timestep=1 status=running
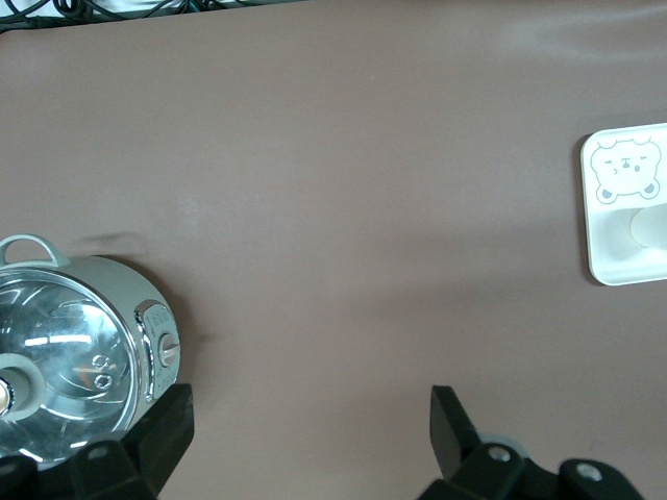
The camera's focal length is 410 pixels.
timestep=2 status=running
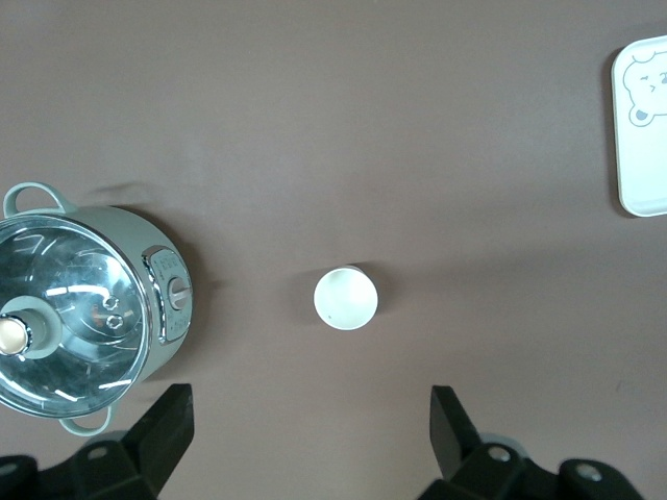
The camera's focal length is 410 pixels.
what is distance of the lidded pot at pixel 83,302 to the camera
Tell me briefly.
Depth: 50.7 centimetres.
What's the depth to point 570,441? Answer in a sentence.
That's 58.9 centimetres.
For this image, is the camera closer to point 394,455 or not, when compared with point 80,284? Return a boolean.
False
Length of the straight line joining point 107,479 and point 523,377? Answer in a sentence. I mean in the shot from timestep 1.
That's roughly 60.7 centimetres.
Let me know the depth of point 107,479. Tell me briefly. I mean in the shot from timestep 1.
Roughly 9.6 centimetres.
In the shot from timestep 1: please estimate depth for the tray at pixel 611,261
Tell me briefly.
Depth: 58.1 centimetres.
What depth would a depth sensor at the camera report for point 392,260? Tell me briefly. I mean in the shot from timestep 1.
About 57.7 centimetres from the camera.
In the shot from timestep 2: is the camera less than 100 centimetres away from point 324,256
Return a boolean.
True
